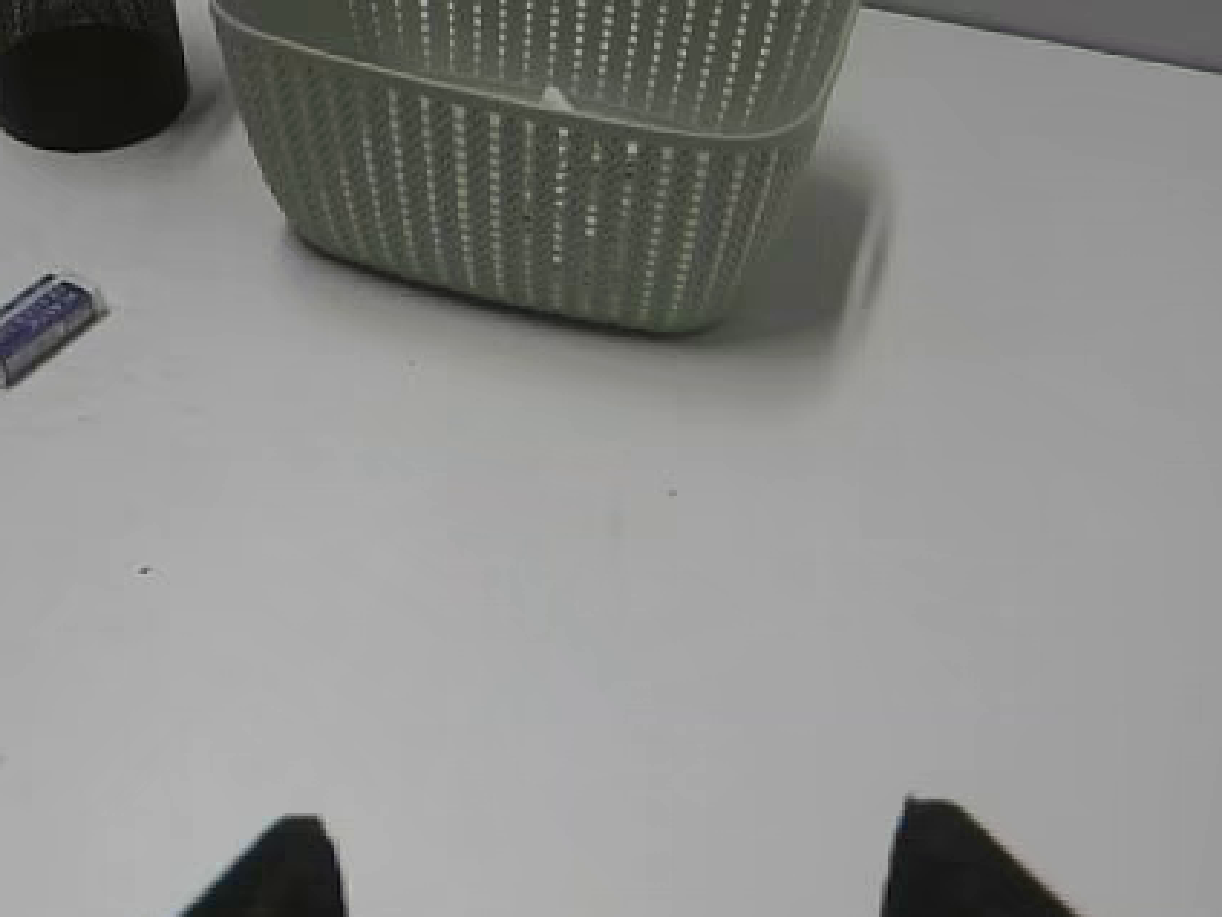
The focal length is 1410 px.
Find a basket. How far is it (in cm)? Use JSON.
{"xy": [549, 116], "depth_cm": 42.9}
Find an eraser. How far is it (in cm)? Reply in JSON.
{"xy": [30, 330], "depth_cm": 46.8}
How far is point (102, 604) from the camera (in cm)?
41.4
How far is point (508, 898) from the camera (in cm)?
36.6
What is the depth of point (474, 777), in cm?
38.7
